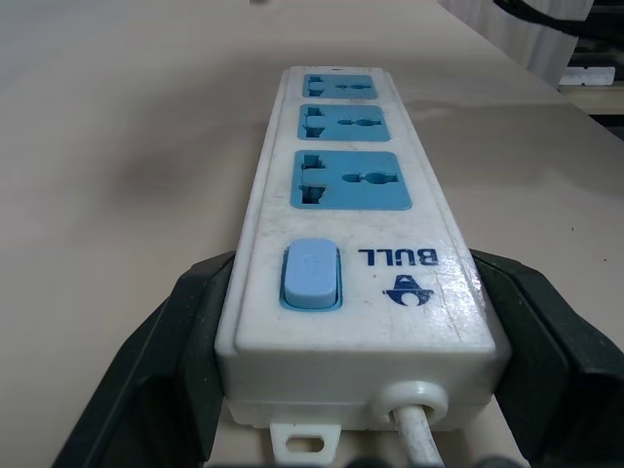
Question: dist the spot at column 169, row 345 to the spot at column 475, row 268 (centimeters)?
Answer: 6.6 cm

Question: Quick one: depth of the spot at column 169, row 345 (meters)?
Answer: 0.063 m

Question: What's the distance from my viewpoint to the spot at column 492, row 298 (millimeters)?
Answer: 82 mm

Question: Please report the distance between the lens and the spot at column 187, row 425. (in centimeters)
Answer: 6.4 cm

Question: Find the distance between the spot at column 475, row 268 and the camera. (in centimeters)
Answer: 8.7 cm

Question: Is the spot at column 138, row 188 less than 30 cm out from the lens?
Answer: yes

